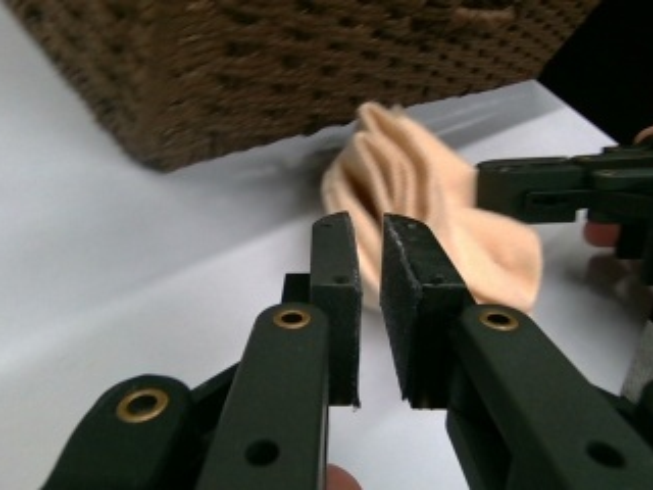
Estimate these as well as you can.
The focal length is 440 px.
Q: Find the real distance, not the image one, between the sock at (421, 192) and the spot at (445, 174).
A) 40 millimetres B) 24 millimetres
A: A
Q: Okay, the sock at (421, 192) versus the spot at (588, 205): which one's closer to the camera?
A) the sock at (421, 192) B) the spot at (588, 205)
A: A
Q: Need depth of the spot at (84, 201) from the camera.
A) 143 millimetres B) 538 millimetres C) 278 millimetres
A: A
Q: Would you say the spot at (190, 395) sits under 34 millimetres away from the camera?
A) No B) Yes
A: A
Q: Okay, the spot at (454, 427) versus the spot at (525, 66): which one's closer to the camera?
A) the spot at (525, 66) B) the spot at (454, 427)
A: B
